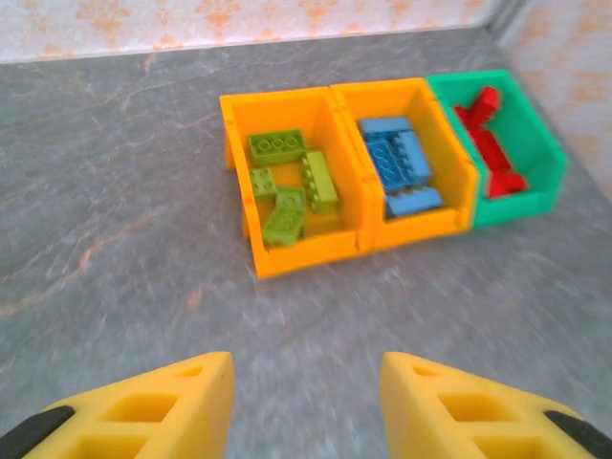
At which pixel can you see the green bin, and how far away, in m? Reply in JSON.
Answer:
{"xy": [523, 205], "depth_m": 0.432}

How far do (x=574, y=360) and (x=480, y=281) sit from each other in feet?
0.409

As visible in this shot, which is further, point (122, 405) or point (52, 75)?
point (52, 75)

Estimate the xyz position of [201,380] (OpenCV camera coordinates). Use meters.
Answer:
(-0.020, 0.030, 0.074)

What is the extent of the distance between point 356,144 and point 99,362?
1.025ft

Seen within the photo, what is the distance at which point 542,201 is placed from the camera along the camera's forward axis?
1.438 ft

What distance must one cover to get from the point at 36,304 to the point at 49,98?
0.249 metres

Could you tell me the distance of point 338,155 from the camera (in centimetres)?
39.4

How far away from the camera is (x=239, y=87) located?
493 mm

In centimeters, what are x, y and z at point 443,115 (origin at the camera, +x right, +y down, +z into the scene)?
(15.9, -12.9, 41.9)

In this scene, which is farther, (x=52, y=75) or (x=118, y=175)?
(x=52, y=75)

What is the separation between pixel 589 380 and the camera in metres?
0.395

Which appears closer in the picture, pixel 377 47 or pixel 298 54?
pixel 298 54

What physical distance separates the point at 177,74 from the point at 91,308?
0.310 meters

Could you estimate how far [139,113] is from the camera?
17.70 inches

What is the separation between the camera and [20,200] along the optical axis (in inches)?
14.96

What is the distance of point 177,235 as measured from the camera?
0.391 m

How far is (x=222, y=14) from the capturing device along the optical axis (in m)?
0.507
